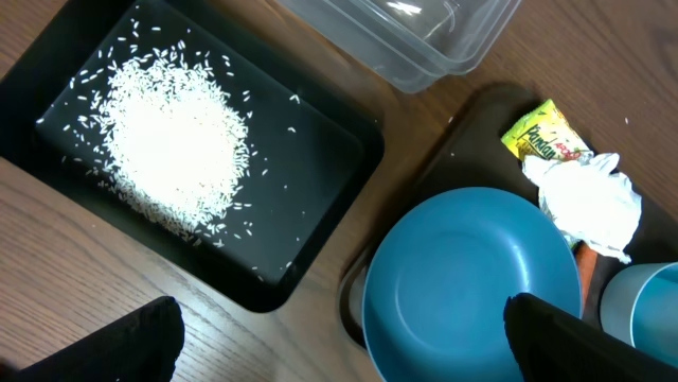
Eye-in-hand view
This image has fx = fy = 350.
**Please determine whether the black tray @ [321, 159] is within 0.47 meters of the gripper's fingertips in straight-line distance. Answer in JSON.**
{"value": true}

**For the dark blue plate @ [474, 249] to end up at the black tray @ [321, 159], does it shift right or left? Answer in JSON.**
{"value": "left"}

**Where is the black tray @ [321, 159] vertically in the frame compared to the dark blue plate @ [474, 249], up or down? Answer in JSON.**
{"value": "up"}

